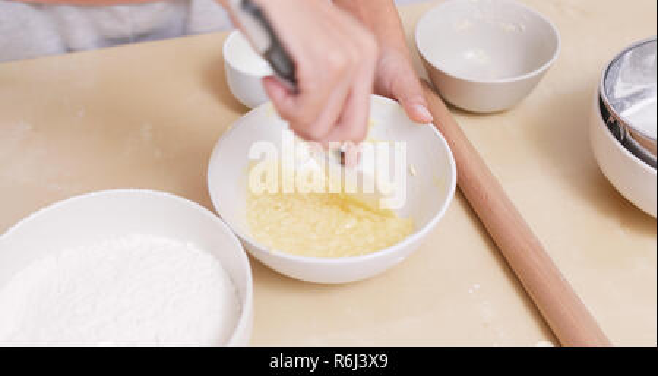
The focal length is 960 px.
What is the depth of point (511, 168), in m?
0.836
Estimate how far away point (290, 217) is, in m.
0.782
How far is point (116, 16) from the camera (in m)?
1.000
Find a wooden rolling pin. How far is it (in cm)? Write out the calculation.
Location: (518, 237)
Endpoints: (424, 82), (588, 346)
Apparent span = sqrt((588 - 424)^2 + (346 - 82)^2) = 311 px
Physical span ≈ 24.0 cm
Depth = focal length * physical span / apparent span = 960 * 24.0 / 311 = 74.1 cm
